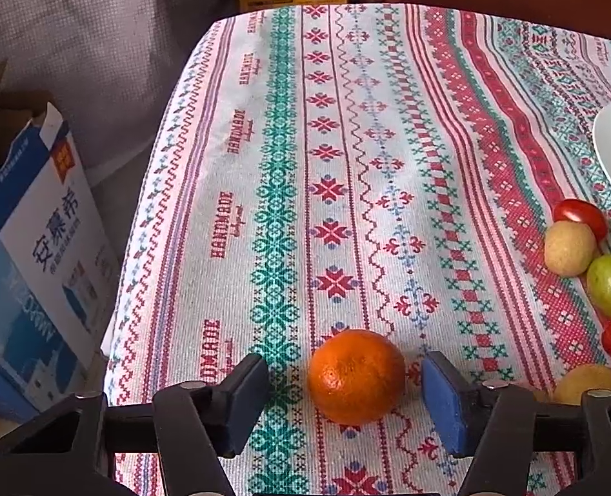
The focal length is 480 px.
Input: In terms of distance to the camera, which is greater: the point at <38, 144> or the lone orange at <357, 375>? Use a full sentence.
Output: In this photo, of the point at <38, 144> and the lone orange at <357, 375>, the more distant one is the point at <38, 144>.
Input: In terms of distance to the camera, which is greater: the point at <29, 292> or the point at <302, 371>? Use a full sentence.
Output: In this photo, of the point at <29, 292> and the point at <302, 371>, the more distant one is the point at <29, 292>.
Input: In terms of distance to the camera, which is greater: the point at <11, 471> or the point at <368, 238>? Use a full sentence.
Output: In this photo, of the point at <11, 471> and the point at <368, 238>, the more distant one is the point at <368, 238>.
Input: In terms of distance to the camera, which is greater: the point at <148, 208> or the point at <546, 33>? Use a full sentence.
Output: In this photo, of the point at <148, 208> and the point at <546, 33>, the more distant one is the point at <546, 33>.
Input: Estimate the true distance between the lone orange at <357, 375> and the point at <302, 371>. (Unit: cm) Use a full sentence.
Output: Going straight from the lone orange at <357, 375> to the point at <302, 371> covers 3.3 centimeters.
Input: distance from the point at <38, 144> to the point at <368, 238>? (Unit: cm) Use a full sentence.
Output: The segment joining the point at <38, 144> and the point at <368, 238> has a length of 32.9 centimeters.
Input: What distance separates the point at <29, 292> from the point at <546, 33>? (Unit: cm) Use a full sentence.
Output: The direct distance between the point at <29, 292> and the point at <546, 33> works out to 52.0 centimeters.
